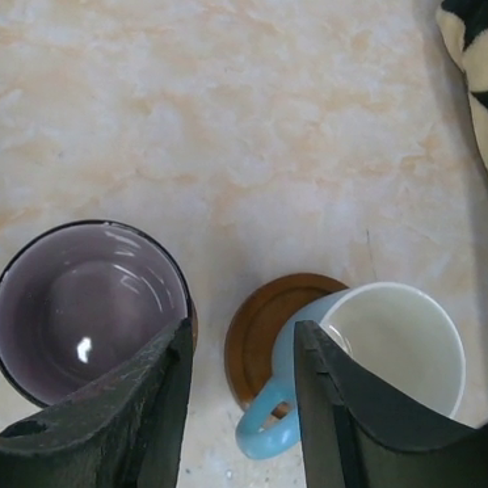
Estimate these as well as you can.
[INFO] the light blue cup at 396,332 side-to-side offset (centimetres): 8.4 to the right
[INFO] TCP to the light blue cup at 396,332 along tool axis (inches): 3.0
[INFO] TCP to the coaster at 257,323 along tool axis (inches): 4.1
